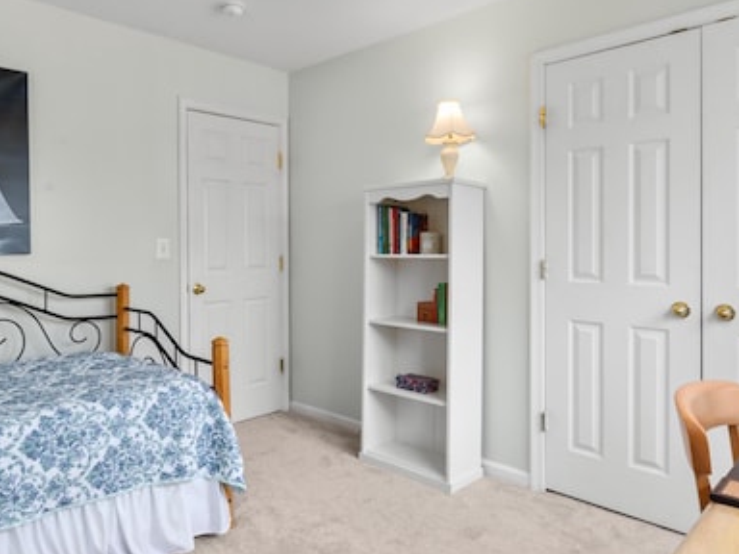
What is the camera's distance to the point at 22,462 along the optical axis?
180cm

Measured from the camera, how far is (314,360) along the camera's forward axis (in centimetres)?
392

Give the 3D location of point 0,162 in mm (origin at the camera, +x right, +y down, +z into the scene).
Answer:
(-1739, -536, 2504)

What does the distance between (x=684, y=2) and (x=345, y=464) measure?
2.58 metres

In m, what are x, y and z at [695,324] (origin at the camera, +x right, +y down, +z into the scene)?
(1.26, 0.17, 2.52)

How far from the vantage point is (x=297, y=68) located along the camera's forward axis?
383 centimetres

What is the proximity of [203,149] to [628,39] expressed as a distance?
2.27 meters

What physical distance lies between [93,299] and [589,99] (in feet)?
8.56

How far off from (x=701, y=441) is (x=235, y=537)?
1.66 m

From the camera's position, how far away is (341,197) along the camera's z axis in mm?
3674

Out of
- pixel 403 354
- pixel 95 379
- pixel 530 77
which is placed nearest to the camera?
pixel 95 379

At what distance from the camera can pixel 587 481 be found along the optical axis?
2.83 meters

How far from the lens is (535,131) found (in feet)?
9.32

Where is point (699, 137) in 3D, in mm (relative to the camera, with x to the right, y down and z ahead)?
(1265, -554, 2447)

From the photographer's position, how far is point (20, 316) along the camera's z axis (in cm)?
266

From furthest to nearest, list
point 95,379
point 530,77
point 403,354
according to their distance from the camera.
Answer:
1. point 403,354
2. point 530,77
3. point 95,379

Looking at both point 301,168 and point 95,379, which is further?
point 301,168

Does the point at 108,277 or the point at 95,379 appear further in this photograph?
the point at 108,277

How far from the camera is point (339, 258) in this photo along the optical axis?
372cm

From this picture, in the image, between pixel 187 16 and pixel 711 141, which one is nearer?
pixel 711 141

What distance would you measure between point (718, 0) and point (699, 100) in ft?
1.25

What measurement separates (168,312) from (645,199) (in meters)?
2.48

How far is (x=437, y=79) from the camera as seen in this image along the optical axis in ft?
10.4
